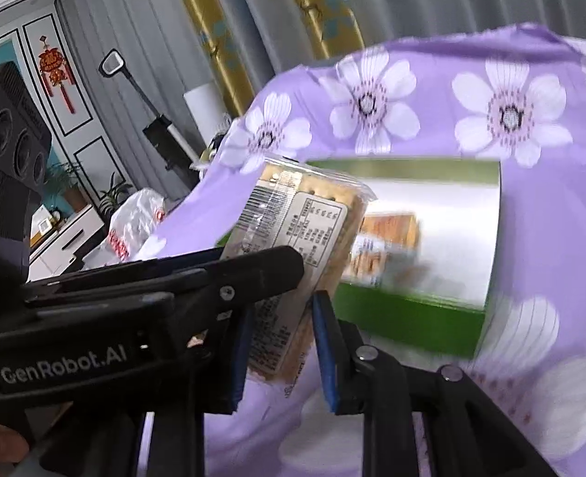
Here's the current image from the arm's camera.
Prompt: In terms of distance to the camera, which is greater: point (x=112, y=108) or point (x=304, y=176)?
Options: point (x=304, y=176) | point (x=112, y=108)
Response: point (x=112, y=108)

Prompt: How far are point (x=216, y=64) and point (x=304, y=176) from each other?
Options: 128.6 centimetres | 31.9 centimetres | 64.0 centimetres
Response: 128.6 centimetres

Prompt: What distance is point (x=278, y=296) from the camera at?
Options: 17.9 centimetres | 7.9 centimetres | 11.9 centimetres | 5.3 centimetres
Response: 11.9 centimetres

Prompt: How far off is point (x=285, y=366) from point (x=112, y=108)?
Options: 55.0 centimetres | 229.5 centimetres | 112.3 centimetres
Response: 229.5 centimetres

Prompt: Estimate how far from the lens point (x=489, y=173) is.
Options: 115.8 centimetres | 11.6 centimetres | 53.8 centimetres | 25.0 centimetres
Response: 25.0 centimetres

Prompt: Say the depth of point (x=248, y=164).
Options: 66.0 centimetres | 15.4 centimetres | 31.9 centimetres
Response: 66.0 centimetres

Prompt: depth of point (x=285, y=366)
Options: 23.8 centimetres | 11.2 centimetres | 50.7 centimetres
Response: 11.2 centimetres

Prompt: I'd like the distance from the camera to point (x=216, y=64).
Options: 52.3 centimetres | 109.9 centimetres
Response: 109.9 centimetres

